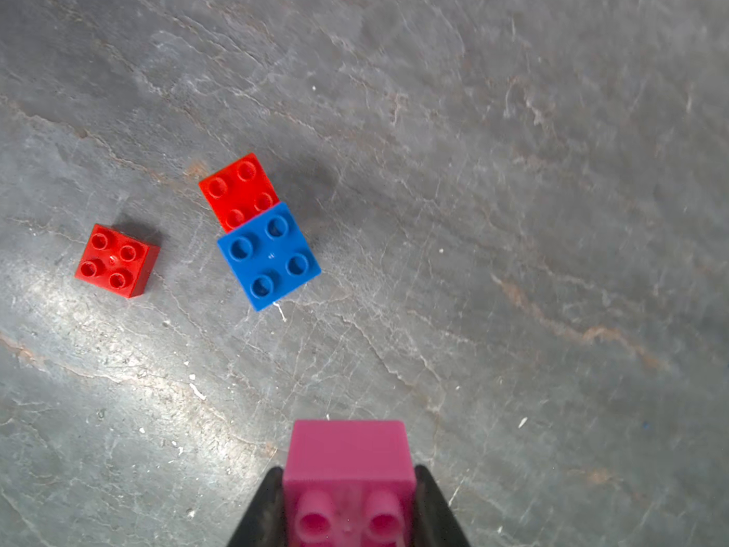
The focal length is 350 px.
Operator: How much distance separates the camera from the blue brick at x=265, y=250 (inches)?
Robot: 5.6
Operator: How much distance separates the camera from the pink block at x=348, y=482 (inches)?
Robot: 3.2
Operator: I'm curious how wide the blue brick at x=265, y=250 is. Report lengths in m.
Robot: 0.031
